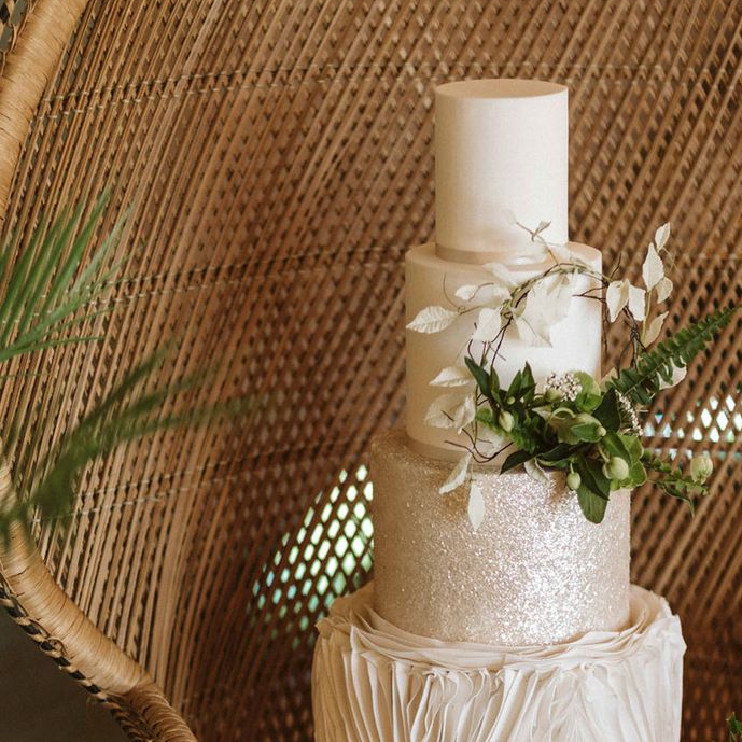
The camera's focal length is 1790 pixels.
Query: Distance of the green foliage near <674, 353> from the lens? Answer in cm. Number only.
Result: 142.1
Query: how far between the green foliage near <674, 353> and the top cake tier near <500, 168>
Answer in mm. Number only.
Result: 208
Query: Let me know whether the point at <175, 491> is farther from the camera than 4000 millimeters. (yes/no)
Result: no
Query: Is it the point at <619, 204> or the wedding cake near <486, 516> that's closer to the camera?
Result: wedding cake near <486, 516>
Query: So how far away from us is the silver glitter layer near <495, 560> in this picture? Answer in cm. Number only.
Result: 138.7
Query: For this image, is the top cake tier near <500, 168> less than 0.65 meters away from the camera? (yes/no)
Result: no
